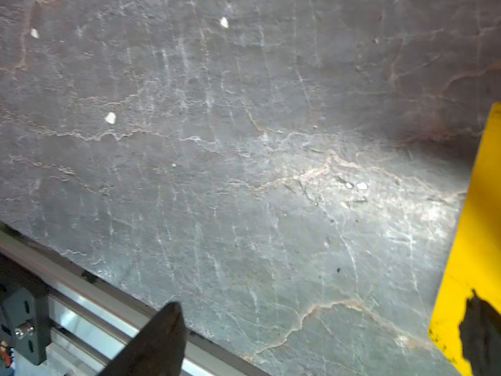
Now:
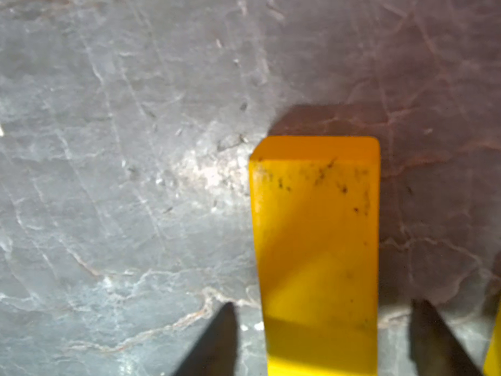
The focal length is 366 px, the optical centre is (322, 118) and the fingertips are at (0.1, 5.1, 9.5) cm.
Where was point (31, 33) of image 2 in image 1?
out of view
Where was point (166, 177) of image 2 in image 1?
[319, 63]
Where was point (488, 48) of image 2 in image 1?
out of view
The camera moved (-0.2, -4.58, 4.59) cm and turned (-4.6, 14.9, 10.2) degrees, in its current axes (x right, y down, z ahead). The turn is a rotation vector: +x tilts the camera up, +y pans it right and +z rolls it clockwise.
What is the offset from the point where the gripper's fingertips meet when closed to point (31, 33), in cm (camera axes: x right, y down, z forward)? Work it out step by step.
Match in image 1: out of view, so can't triangulate
Depth by eye ≈ 9.9 cm
Right of the camera ≈ -7.9 cm
Down from the camera ≈ -2.1 cm
From the fingertips = (right, down, depth) − fingertips = (-7.9, -2.1, 9.9) − (0.1, 5.1, 9.5) = (-8.0, -7.2, 0.4) cm
Would closing now pinch that exact spot? no
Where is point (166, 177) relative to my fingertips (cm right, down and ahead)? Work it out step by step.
Match in image 1: (319, 63)
Lens distortion: small
Without the rotation = (319, 63) rotated by (4.6, -14.9, -10.2) degrees = (208, 40)
Parallax in y = 40 − 177 = -137 px
Pixels from centre = 40 − 118 = -78 px
Depth = (focal length × move down − pixels from centre × move ahead) / parallax = (366 × (-4.58) − (-78) × 4.59) / (-137) = (-1676.28 − (-358.02)) / (-137) = -1318.26 / (-137) = 9.6 cm
Right of the camera ≈ -4.1 cm
Down from the camera ≈ 1.4 cm
From the fingertips = (right, down, depth) − fingertips = (-4.1, 1.4, 9.6) − (0.1, 5.1, 9.5) = (-4.2, -3.7, 0.1) cm
Would closing now pinch that exact spot? no
